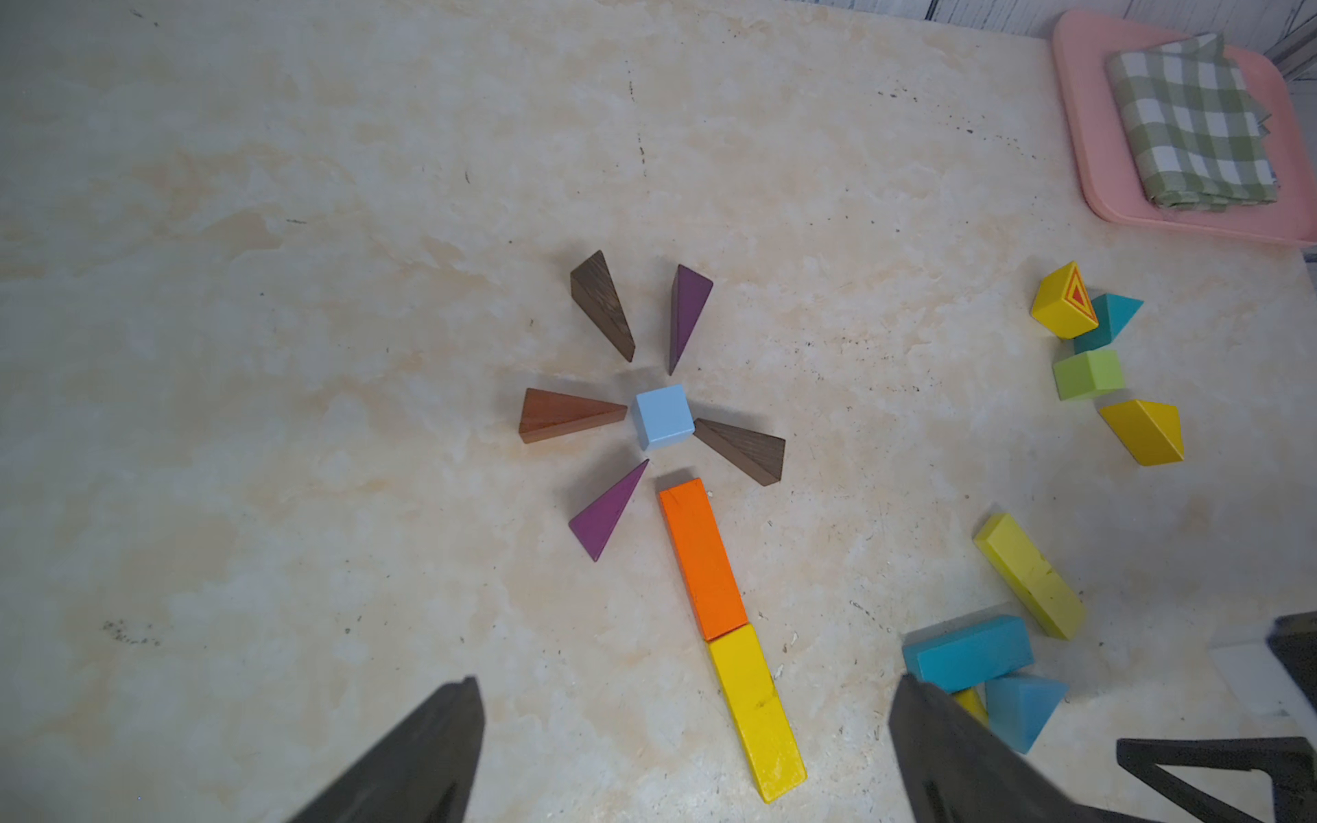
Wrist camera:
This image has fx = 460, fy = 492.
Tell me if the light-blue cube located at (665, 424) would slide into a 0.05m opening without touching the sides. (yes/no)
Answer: Yes.
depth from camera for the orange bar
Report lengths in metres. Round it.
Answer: Approximately 0.28m.
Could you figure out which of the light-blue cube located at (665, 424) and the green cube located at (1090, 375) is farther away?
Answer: The green cube.
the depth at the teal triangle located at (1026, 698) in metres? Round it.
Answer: Approximately 0.29m.
